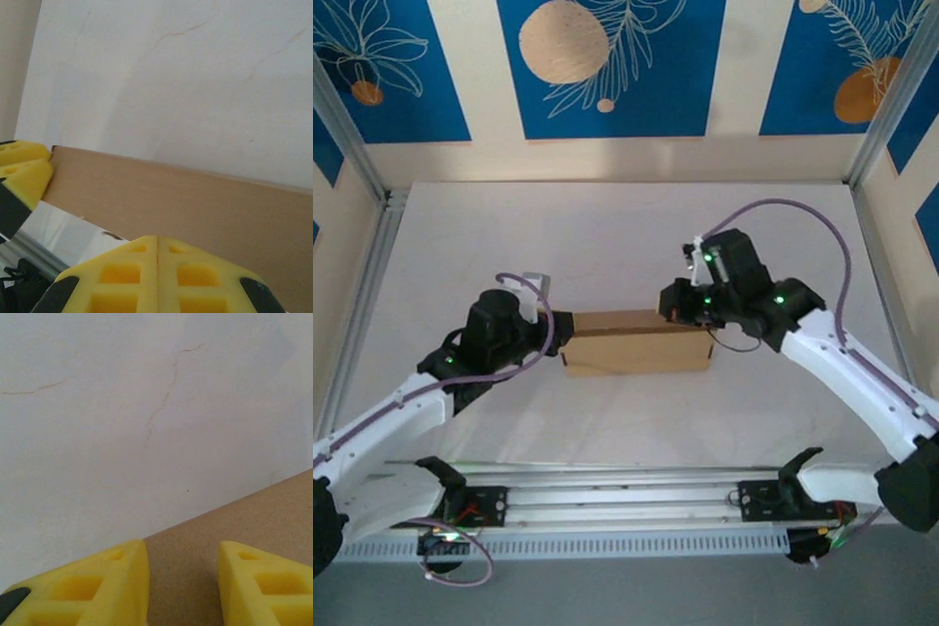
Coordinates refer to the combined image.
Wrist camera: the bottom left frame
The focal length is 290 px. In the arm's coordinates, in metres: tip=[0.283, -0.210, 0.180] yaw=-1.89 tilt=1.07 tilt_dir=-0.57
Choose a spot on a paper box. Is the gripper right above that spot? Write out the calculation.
Paper box: at (301, 514)
Spot straight below the gripper: (175, 558)
Offset right in the picture ≈ 0.060 m
Offset up in the picture ≈ 0.022 m
Picture right, in the arm's axes = (cos(yaw), sin(yaw)) = (cos(-1.89), sin(-1.89)) = (-0.314, -0.949)
Picture up, in the arm's axes = (-sin(yaw), cos(yaw)) = (0.949, -0.314)
Move = offset right * picture right + offset up * picture up = 0.060 * (-0.314, -0.949) + 0.022 * (0.949, -0.314) = (0.002, -0.064) m
New position = tip + move = (0.283, -0.210) + (0.002, -0.064) = (0.285, -0.274) m
Distance to move = sqrt(0.002^2 + (-0.064)^2) = 0.064 m
Lined up (within 0.02 m)? 0.064 >= 0.02, so no
